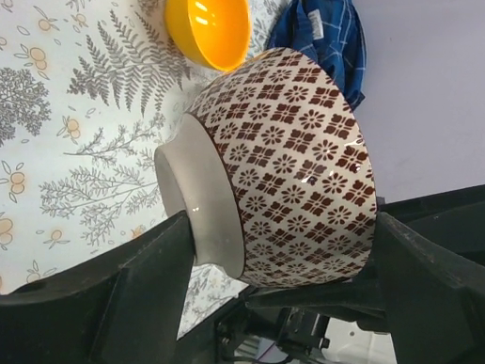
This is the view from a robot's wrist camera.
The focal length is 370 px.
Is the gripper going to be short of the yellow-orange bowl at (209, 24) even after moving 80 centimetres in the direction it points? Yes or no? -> No.
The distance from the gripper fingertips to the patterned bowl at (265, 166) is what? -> 34 millimetres.
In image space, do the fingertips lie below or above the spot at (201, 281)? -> Above.
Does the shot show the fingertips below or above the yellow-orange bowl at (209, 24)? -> Below.
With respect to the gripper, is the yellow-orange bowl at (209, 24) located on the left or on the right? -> Left.
